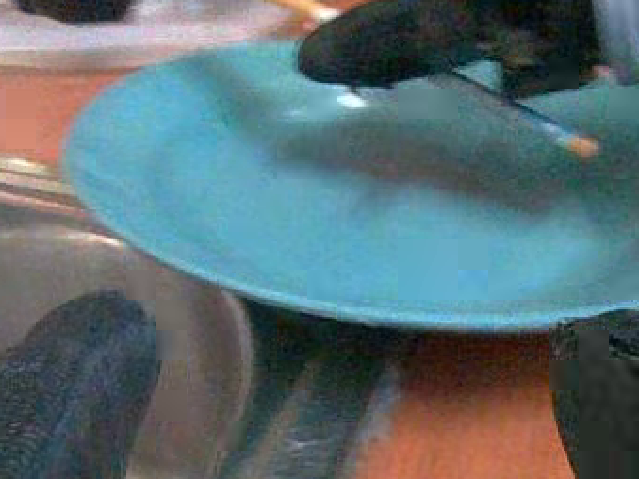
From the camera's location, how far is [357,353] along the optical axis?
0.23 m

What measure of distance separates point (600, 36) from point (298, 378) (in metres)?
0.14

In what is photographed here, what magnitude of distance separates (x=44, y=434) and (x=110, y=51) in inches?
16.28

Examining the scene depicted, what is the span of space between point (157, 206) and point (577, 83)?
142 mm

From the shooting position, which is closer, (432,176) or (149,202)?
(149,202)

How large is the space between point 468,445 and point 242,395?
0.210 ft

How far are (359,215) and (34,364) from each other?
20.7cm

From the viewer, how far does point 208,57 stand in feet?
1.10

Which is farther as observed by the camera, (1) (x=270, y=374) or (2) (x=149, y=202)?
(2) (x=149, y=202)

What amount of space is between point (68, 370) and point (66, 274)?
26.0cm

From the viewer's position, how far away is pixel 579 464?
0.309 ft

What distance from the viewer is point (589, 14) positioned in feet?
0.76

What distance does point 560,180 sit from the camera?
0.941ft

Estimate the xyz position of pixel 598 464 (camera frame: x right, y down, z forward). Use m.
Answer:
(0.032, 0.026, 0.089)

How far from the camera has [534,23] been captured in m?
0.24

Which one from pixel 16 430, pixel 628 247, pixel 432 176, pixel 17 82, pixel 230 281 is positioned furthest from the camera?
pixel 17 82

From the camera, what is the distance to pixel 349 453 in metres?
0.20

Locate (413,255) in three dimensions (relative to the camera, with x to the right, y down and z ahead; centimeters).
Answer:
(3.1, 0.6, 25.5)

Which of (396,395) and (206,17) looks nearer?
(396,395)

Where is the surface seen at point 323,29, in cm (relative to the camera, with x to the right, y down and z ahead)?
(0.1, -7.6, 28.2)

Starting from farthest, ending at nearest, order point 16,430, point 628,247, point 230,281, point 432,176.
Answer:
point 432,176
point 628,247
point 230,281
point 16,430

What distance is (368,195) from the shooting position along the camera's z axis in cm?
28.9

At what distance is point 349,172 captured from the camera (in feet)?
0.99
